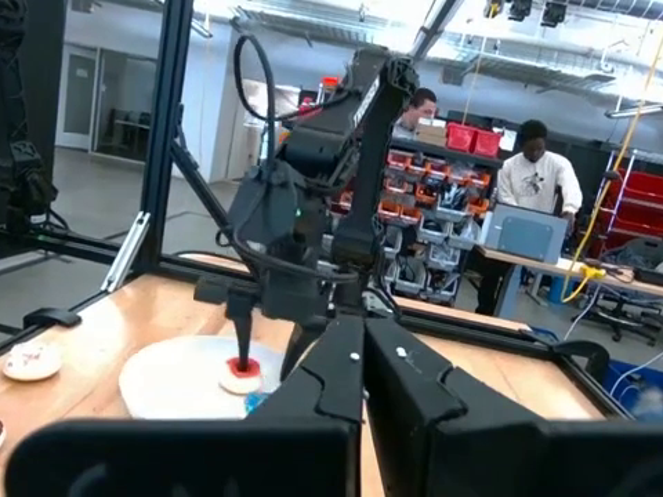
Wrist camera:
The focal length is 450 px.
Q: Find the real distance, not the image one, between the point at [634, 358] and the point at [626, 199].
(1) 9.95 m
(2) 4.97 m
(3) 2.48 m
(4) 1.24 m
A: 4
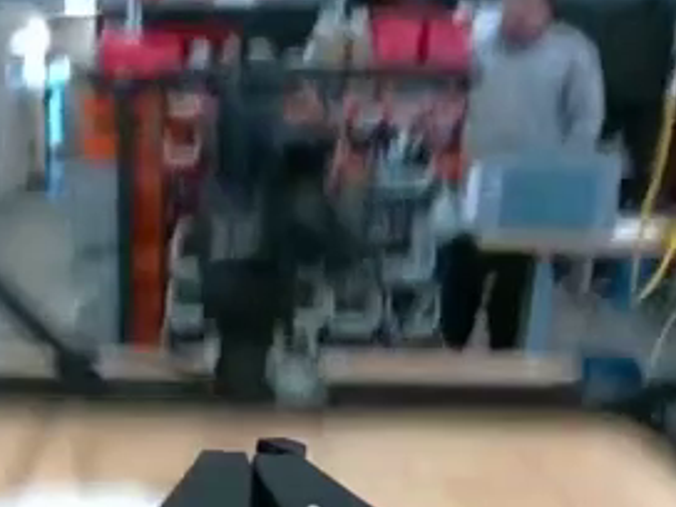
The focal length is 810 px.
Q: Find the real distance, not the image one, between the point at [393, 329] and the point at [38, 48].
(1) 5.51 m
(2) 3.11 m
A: 2
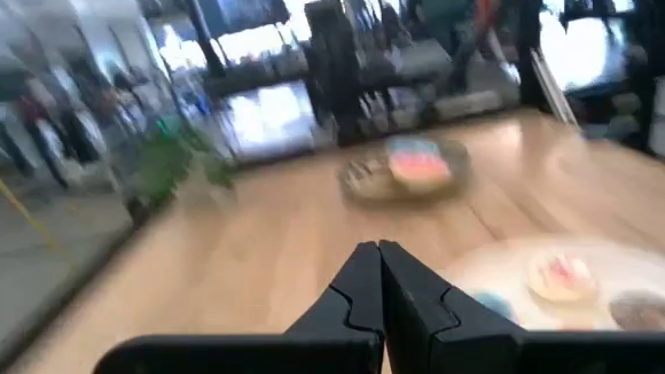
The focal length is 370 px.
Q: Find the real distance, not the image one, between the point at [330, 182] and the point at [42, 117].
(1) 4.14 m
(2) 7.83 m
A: 1
